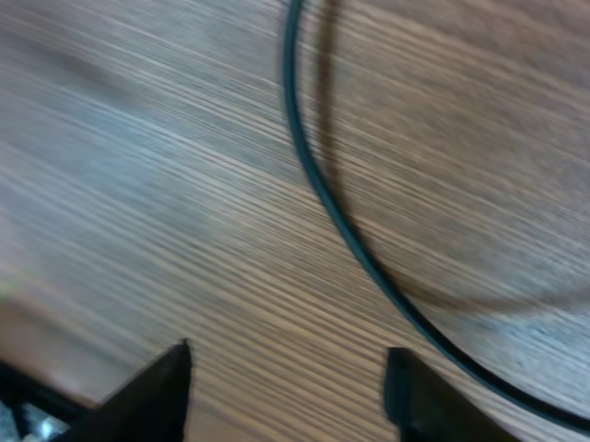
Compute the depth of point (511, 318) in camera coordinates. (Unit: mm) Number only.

147

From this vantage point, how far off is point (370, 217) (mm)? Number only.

146

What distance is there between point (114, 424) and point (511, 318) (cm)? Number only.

13.9

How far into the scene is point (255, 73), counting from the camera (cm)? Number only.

13.2

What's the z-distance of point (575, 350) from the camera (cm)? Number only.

14.5

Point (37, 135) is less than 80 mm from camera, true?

No.

